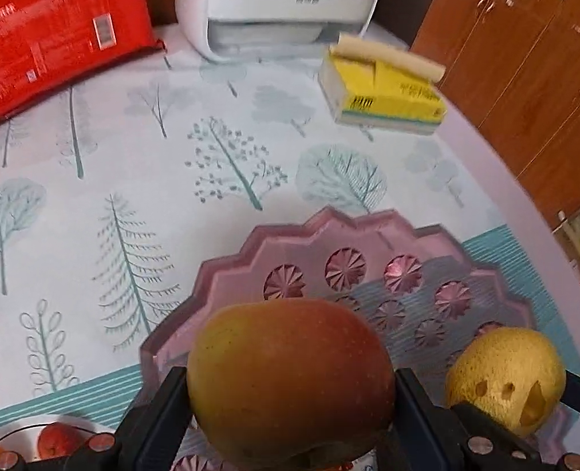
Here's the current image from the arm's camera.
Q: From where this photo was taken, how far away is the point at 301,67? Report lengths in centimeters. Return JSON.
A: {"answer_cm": 44.7}
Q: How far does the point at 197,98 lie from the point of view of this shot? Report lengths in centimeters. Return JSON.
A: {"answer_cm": 37.0}
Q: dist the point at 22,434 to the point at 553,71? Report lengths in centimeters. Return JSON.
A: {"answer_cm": 195.0}
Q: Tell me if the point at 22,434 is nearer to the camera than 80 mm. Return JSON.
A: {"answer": false}
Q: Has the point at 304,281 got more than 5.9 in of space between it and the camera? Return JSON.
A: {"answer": true}
